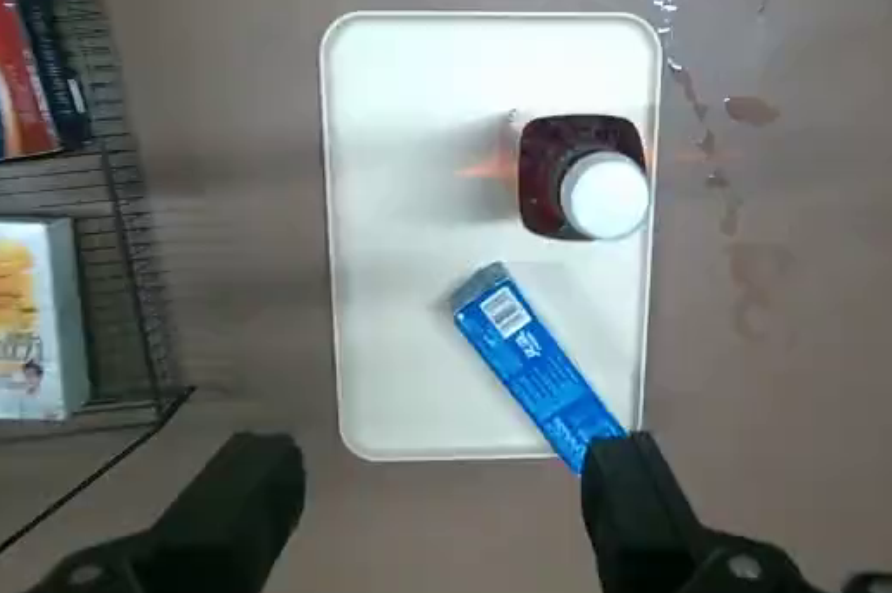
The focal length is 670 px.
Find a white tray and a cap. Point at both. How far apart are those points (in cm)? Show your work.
White tray: pixel (421, 87), depth ≈ 52.6 cm
Cap: pixel (603, 190), depth ≈ 30.2 cm
Difference across the image ≈ 14.3 cm
Depth difference = 52.6 - 30.2 = 22.4 cm
Total distance = sqrt(difference across the image^2 + depth difference^2) = sqrt(14.3^2 + 22.4^2) = 26.6 cm
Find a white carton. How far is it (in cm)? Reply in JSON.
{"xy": [7, 340], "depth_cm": 50.2}
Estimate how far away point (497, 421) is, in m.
0.592
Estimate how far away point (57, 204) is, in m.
0.529
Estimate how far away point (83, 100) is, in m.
0.504
